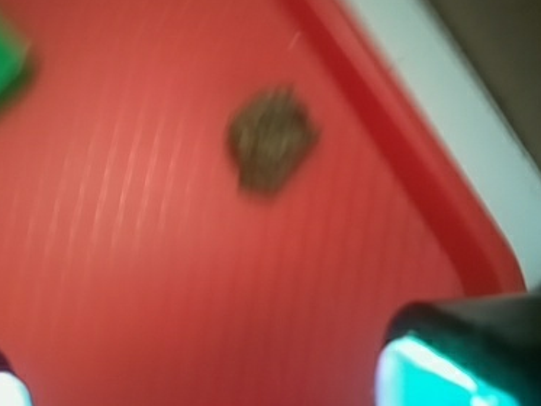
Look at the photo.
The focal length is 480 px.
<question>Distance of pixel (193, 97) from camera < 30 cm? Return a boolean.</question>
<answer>True</answer>
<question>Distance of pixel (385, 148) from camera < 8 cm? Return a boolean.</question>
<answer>False</answer>
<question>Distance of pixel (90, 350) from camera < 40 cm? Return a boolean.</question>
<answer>True</answer>
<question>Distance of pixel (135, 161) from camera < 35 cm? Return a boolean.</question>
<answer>True</answer>
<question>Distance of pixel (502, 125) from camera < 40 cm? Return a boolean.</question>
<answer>True</answer>
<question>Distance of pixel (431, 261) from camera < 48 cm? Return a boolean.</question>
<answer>True</answer>
